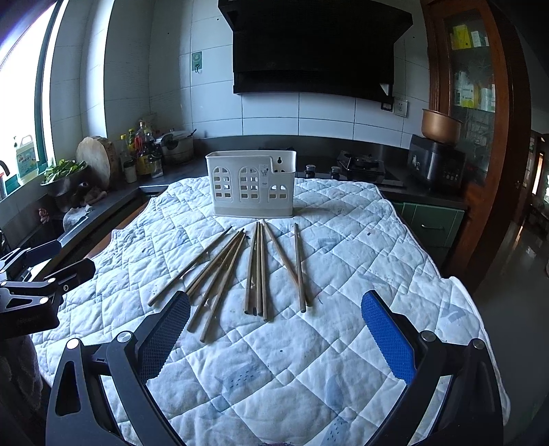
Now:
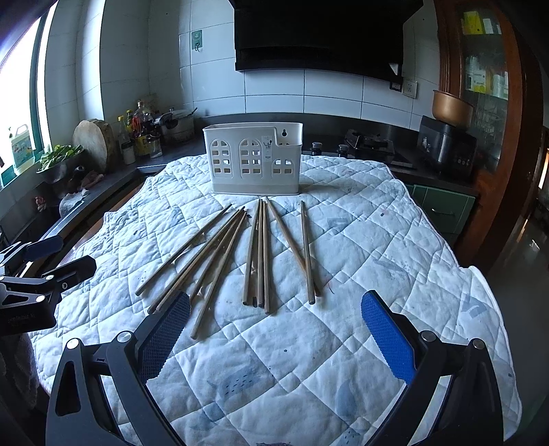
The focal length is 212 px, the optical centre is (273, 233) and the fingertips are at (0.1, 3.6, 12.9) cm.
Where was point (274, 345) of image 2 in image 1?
[271, 347]
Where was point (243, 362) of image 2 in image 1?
[246, 360]
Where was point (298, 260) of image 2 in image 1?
[291, 276]
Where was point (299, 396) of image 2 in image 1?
[293, 388]
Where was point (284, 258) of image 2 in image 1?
[279, 274]
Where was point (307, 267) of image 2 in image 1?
[299, 282]
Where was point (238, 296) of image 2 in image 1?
[241, 306]
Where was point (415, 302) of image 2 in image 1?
[396, 310]
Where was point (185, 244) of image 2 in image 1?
[191, 262]
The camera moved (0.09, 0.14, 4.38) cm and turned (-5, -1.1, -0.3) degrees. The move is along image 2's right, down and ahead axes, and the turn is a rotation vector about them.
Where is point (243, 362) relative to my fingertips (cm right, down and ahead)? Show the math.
Match in image 1: (246, 360)
Lens distortion: noticeable, but triangulation still works here
Corrected for the turn = (246, 360) rotated by (5, 1.1, 0.3) degrees = (251, 336)
Shift in y = 336 - 362 = -26 px
Pixels from centre = 336 - 233 = 103 px
Depth = (focal length · move down - pixels from centre · move ahead) / shift = (212 · 0.14 - 103 · 4.38) / (-26) = (29.68 - 451.14) / (-26) = -421.46 / (-26) = 16.2 cm
Right of the camera ≈ -2.7 cm
Down from the camera ≈ 11.5 cm
From the fingertips = (right, down, depth) - fingertips = (-2.7, 11.5, 16.2) - (0.1, 3.6, 12.9) = (-2.8, 7.9, 3.3) cm
Is that point where the fingertips would close? no
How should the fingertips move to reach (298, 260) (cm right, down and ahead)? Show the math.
Match in image 1: (291, 276)
Lens distortion: small
Corrected for the turn = (291, 276) rotated by (5, 1.1, 0.3) degrees = (295, 257)
Shift in x = 295 - 298 = -3 px, too small to triangulate
Depth ≈ 27.9 cm
Right of the camera = (x - centre x) · depth / focal length = (298 - 273) · 27.9 / 212 = 3.3 cm
Down from the camera = (y - centre y) · depth / focal length = (260 - 233) · 27.9 / 212 = 3.6 cm
From the fingertips = (right, down, depth) - fingertips = (3.3, 3.6, 27.9) - (0.1, 3.6, 12.9) = (3.2, 0.0, 15.0) cm
Is that point where the fingertips would close? no
